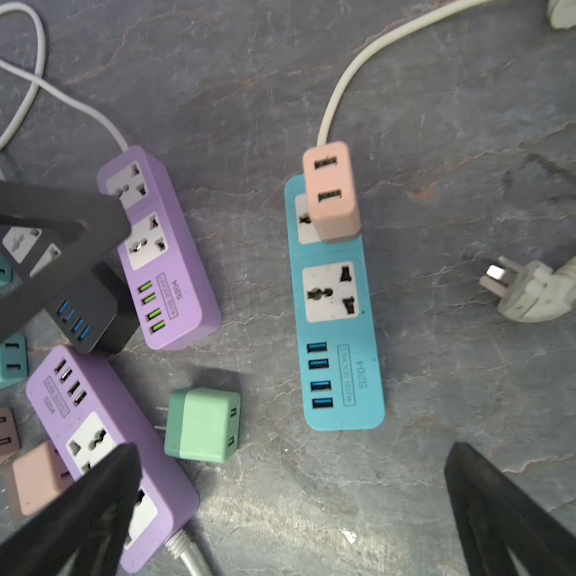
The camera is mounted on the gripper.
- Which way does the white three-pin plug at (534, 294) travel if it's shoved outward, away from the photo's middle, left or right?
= right
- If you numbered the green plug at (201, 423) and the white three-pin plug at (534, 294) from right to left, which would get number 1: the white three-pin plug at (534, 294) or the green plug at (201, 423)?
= the white three-pin plug
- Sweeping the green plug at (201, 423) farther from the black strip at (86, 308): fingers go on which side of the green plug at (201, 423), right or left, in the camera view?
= left
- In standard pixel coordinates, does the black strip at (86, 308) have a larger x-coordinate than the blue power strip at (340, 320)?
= no
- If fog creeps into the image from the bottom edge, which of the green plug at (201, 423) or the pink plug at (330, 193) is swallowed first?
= the green plug
